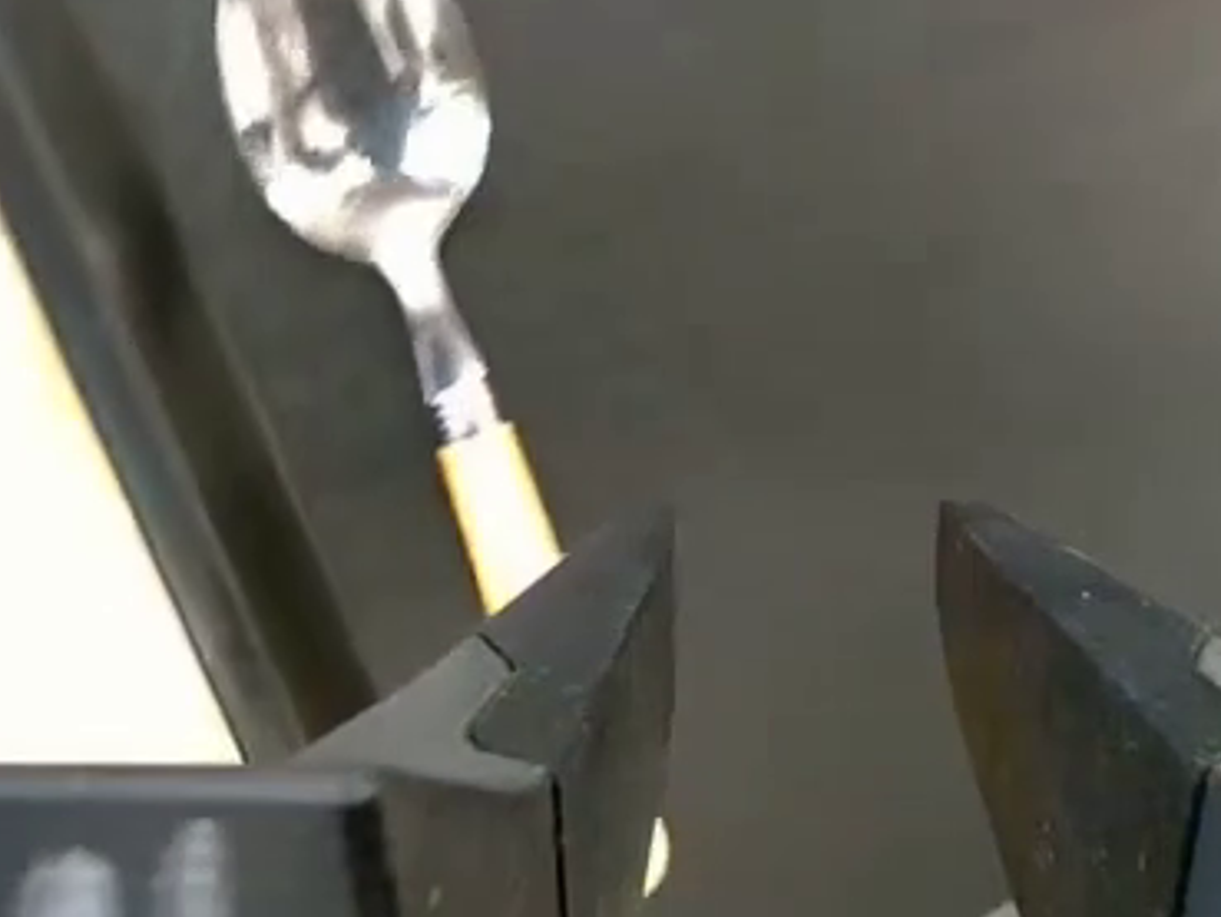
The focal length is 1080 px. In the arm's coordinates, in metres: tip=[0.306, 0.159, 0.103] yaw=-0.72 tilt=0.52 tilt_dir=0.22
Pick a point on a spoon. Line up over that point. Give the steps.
Spoon: pixel (372, 137)
Where the gripper would land: (600, 496)
Offset right in the image ≈ -0.043 m
Offset up in the image ≈ 0.064 m
Image right, in the arm's axes = (cos(yaw), sin(yaw)) = (cos(-0.72), sin(-0.72)) = (0.752, -0.659)
Image up, in the arm's axes = (-sin(yaw), cos(yaw)) = (0.659, 0.752)
Move = offset right × image right + offset up × image up = -0.043 × (0.752, -0.659) + 0.064 × (0.659, 0.752) = (0.010, 0.076) m
Goal = tip + move = (0.306, 0.159) + (0.010, 0.076) = (0.316, 0.235) m
Length of the move = √(0.010² + 0.076²) = 0.077 m
Already lined up (within 0.02 m)? 0.077 ≥ 0.02, so no
